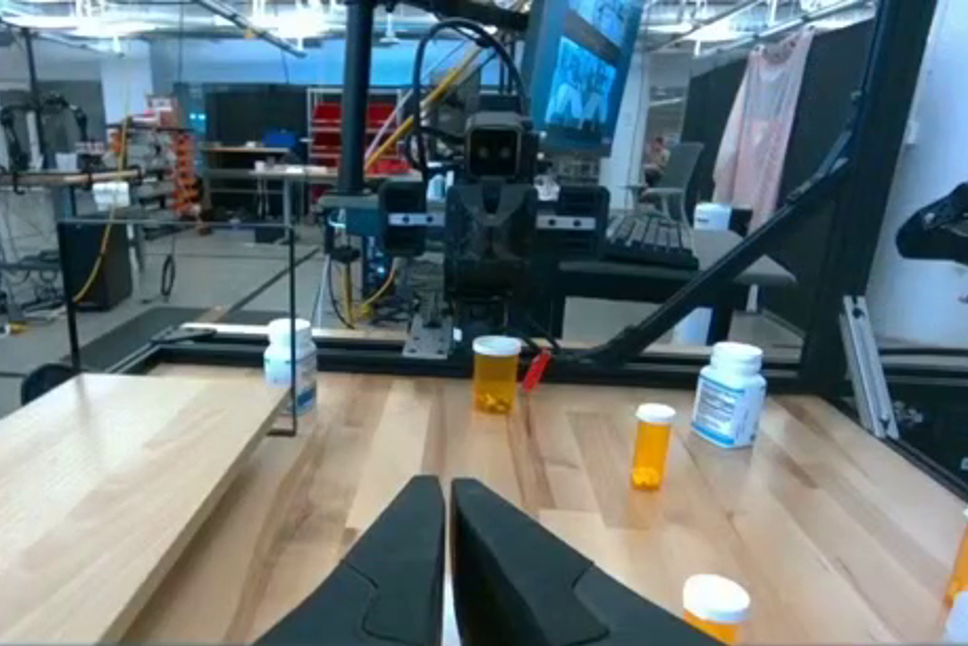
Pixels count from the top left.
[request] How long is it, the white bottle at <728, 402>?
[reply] 8.8 centimeters
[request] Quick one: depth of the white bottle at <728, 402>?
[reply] 59.1 centimeters
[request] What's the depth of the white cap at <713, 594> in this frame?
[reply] 32.5 centimeters
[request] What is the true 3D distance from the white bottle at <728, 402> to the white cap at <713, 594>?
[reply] 31.3 centimeters
